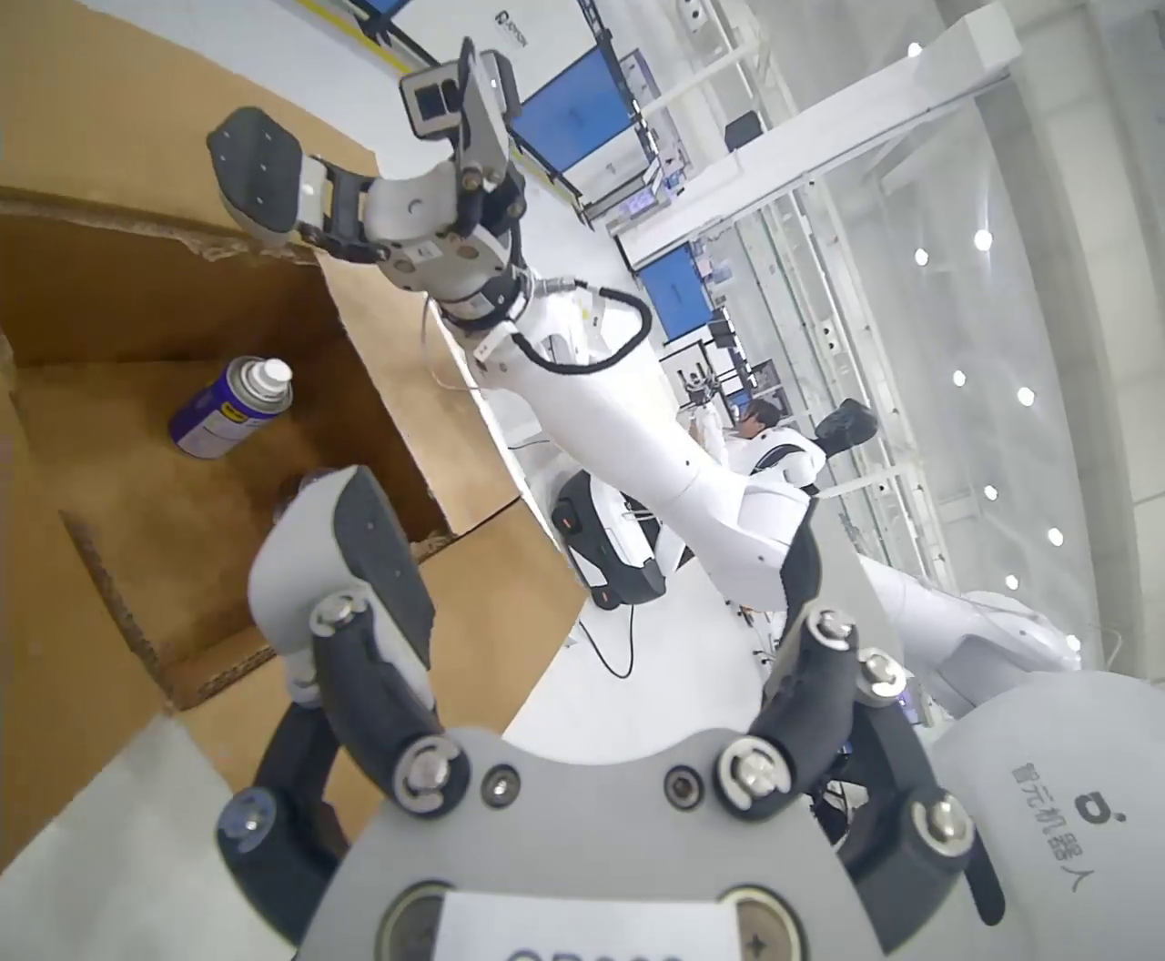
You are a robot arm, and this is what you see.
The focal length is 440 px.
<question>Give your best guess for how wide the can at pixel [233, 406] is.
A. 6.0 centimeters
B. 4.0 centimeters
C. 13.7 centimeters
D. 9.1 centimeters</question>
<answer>B.</answer>
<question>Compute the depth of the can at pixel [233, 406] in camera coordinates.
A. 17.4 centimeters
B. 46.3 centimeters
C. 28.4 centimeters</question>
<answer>C.</answer>
